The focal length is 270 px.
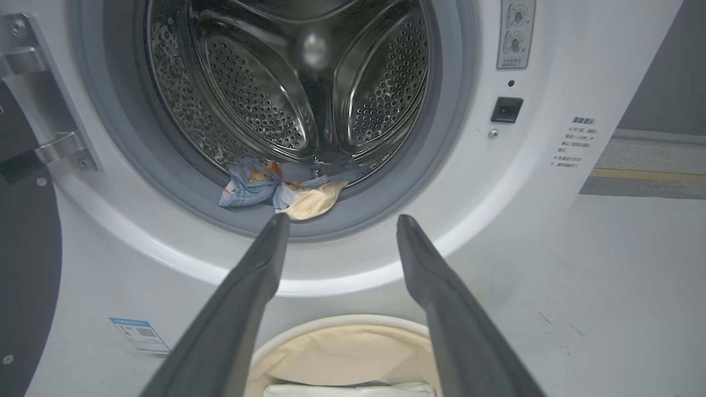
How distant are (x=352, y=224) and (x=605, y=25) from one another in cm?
26.7

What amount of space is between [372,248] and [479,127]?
0.179 meters

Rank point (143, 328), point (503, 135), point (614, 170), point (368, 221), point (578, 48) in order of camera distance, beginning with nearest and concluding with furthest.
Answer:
1. point (578, 48)
2. point (503, 135)
3. point (368, 221)
4. point (143, 328)
5. point (614, 170)

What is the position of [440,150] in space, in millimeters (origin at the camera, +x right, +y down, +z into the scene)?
(83, -38, 250)

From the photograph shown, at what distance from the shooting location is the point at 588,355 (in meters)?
0.518

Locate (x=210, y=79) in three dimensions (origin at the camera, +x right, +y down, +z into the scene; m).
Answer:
(-0.275, -0.223, 0.531)

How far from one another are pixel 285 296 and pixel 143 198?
0.202 metres

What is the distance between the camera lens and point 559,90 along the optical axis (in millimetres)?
208

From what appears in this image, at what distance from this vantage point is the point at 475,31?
0.637 ft

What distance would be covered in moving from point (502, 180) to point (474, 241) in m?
0.074

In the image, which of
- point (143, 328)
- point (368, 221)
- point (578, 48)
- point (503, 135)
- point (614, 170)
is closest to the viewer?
point (578, 48)

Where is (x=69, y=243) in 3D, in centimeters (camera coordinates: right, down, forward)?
(-33.4, 6.1, 31.0)

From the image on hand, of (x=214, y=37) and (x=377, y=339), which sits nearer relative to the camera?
(x=377, y=339)

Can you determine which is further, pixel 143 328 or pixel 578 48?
pixel 143 328

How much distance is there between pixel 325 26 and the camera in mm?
470

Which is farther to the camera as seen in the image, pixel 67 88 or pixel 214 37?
pixel 214 37

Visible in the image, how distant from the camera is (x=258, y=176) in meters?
0.359

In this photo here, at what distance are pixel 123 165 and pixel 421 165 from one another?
0.294 m

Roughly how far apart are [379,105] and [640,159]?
1.236m

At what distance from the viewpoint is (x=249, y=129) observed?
0.584 m

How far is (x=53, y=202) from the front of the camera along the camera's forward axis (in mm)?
237

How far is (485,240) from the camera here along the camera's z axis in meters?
0.295

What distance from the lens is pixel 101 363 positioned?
487 mm
